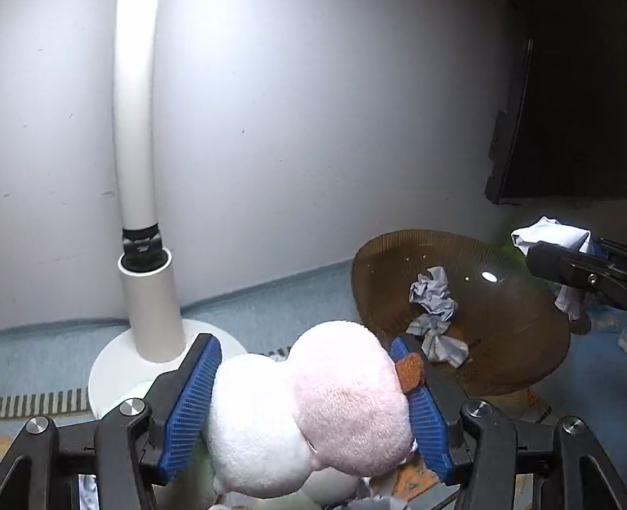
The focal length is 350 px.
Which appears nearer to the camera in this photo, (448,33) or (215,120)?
(215,120)

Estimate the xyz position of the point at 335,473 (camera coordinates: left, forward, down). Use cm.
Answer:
(-1.5, 18.5, 13.7)

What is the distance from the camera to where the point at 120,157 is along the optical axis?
201mm

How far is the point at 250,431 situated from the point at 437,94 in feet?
1.359

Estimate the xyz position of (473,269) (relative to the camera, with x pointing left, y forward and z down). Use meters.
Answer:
(-0.213, 0.426, 0.019)

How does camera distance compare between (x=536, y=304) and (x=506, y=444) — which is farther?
(x=536, y=304)

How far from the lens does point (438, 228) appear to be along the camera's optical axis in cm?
49.5

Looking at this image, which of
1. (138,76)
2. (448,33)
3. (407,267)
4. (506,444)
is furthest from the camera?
(407,267)

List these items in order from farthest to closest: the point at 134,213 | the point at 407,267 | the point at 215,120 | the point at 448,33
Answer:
the point at 407,267 > the point at 448,33 > the point at 215,120 > the point at 134,213

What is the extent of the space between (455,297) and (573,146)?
27.9cm

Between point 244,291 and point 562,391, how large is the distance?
398 mm

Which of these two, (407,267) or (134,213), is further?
(407,267)

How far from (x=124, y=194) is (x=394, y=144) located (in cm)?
29.8

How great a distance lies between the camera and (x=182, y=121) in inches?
10.64

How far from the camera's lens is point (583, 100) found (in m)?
0.323

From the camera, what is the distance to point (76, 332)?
1.003 ft

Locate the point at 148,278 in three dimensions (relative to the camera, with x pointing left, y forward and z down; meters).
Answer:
(0.126, 0.243, 0.018)

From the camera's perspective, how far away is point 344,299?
421 mm

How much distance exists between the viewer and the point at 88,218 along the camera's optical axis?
0.885ft

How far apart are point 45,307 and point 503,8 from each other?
0.695 m

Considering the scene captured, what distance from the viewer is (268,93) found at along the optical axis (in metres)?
0.292

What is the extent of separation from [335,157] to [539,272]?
0.256 meters

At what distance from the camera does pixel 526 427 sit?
0.234 ft
